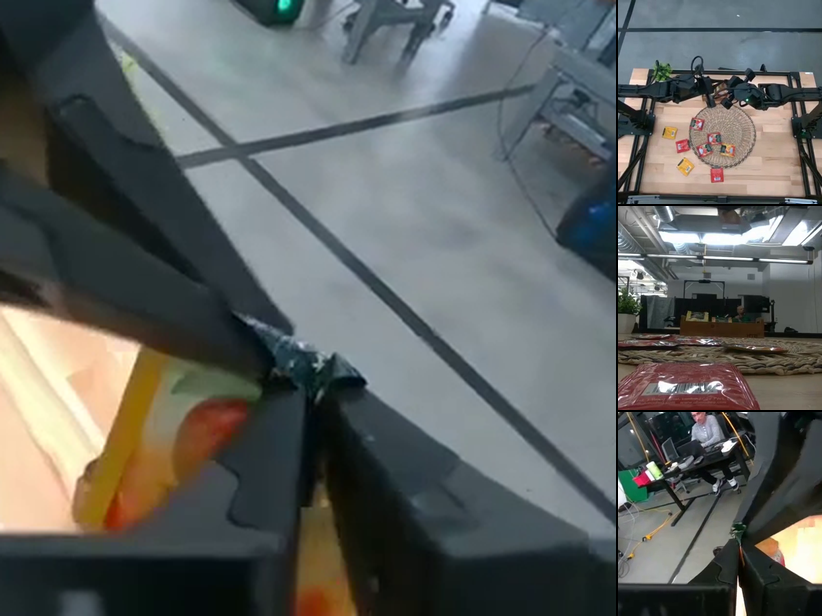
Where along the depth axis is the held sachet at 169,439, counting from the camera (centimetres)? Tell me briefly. The depth of the held sachet at 169,439 is 12 centimetres.
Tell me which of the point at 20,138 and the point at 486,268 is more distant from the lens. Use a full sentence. From the camera's viewpoint, the farther of the point at 20,138 and the point at 486,268 is the point at 486,268.
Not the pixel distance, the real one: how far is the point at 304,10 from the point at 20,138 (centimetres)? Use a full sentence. The distance of the point at 304,10 from the point at 20,138 is about 350 centimetres.
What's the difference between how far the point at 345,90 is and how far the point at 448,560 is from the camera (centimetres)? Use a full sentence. Behind the point at 448,560, at a greater camera distance, sits the point at 345,90, by 280 centimetres.
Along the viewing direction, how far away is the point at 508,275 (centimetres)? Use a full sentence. The range from the camera to the point at 508,275 is 229 centimetres.
